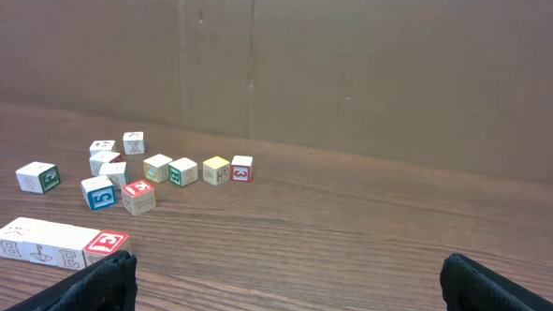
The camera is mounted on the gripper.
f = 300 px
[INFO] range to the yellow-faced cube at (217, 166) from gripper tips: 38.3 cm
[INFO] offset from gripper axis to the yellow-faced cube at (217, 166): left: 12.2 cm, then down: 13.2 cm
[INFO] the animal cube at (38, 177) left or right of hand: left
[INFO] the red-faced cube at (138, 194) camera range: 37.5 cm
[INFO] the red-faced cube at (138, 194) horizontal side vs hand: left
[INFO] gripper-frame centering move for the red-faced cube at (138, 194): left: 19.9 cm, then down: 12.7 cm
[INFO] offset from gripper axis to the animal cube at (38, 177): left: 33.8 cm, then down: 11.5 cm
